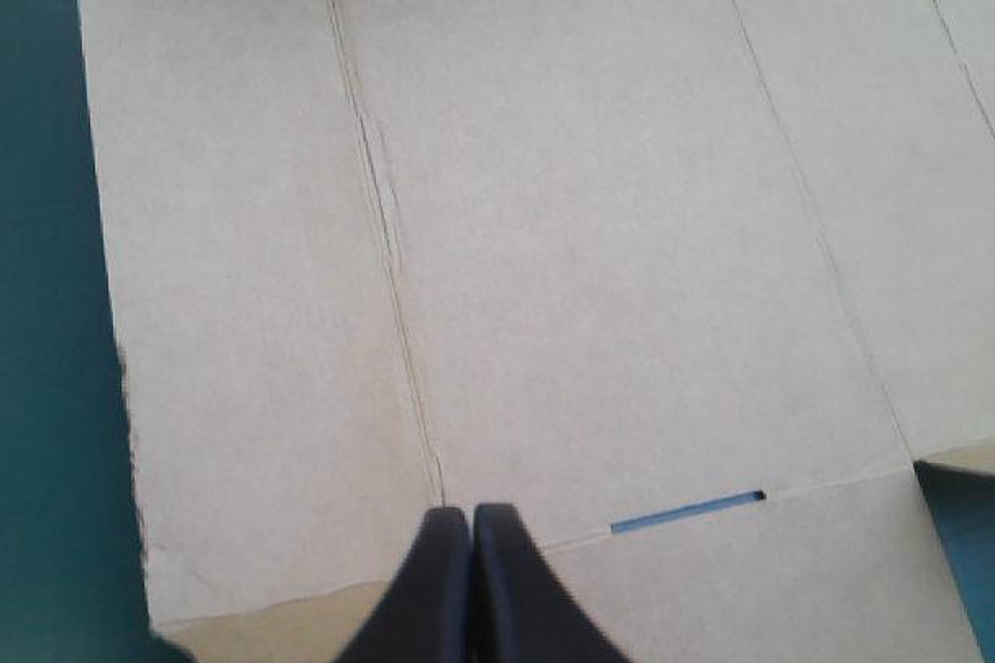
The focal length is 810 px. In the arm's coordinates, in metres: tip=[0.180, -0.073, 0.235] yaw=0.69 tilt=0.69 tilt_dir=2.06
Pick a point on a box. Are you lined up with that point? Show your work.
Box: pixel (601, 246)
Spot straight below the gripper: (393, 595)
Error right in the image ≈ 0.085 m
Error up in the image ≈ 0.134 m
Image right, in the arm's axes = (cos(yaw), sin(yaw)) = (cos(0.69), sin(0.69)) = (0.771, 0.637)
Image up, in the arm's axes = (-sin(yaw), cos(yaw)) = (-0.637, 0.771)
Move = error right * image right + error up * image up = 0.085 * (0.771, 0.637) + 0.134 * (-0.637, 0.771) = (-0.020, 0.157) m
New position = tip + move = (0.180, -0.073) + (-0.020, 0.157) = (0.160, 0.084) m
Distance to move = sqrt((-0.020)^2 + 0.157^2) = 0.158 m
Lined up (within 0.02 m)? 0.158 >= 0.02, so no
